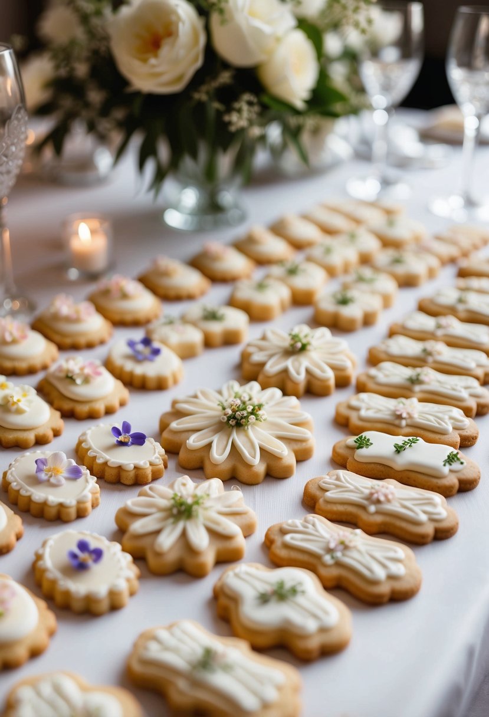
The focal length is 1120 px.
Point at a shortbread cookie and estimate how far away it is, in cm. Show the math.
Pixel: (239, 432)
Endpoints: (160, 428), (313, 438)
Apparent size = √((313 - 160)² + (438 - 428)²) = 153 px
True size ≈ 8.5 cm
Distance = focal length · true size / apparent size = 1120 · 8.5 / 153 = 62.2 cm
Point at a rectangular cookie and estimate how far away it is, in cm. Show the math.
Pixel: (408, 462)
Endpoints: (333, 447), (479, 477)
Apparent size = √((479 - 333)² + (477 - 447)²) = 149 px
True size ≈ 8.0 cm
Distance = focal length · true size / apparent size = 1120 · 8.0 / 149 = 60.1 cm
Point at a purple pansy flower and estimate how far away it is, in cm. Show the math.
Pixel: (56, 469)
Endpoints: (36, 468), (82, 471)
Apparent size = √((82 - 36)² + (471 - 468)²) = 46 px
True size ≈ 2.4 cm
Distance = focal length · true size / apparent size = 1120 · 2.4 / 46 = 58.4 cm
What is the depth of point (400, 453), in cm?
60.0
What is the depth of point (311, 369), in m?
0.676
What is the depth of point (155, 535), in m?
0.551
